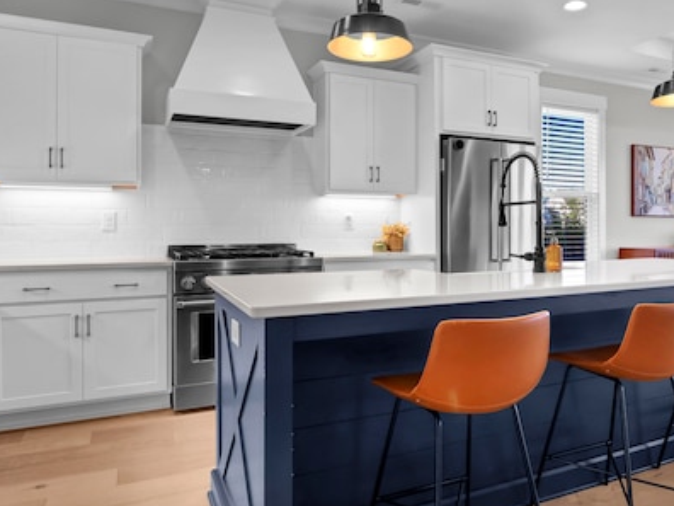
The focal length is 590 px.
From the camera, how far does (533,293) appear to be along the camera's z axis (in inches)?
80.2

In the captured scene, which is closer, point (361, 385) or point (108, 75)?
point (361, 385)

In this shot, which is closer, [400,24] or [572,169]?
[400,24]

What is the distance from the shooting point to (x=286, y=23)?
4.70 metres

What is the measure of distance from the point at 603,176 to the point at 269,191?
3.53 metres

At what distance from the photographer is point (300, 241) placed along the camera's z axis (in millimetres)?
4797

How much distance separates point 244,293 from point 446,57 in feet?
10.6

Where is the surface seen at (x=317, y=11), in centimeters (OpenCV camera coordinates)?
(-14, -185, 453)

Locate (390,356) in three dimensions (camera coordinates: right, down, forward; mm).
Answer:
(203, 381, 2187)

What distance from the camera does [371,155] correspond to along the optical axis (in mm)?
4639

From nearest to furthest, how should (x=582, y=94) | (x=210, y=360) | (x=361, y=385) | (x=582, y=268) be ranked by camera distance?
(x=361, y=385) < (x=582, y=268) < (x=210, y=360) < (x=582, y=94)

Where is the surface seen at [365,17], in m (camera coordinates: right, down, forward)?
(0.11, -0.89, 2.20)

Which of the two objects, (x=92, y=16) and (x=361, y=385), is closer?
(x=361, y=385)

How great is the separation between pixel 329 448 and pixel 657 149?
5740 mm

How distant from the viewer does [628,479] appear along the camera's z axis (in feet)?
6.56

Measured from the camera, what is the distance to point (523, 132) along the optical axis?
190 inches

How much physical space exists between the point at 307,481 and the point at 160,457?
138 cm

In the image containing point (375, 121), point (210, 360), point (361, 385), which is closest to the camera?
point (361, 385)

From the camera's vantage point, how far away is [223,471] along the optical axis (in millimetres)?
2472

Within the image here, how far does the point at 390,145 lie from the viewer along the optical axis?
185 inches

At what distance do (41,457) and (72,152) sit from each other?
70.5 inches

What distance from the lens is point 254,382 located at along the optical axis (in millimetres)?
1900

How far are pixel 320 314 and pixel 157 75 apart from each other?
10.6 ft
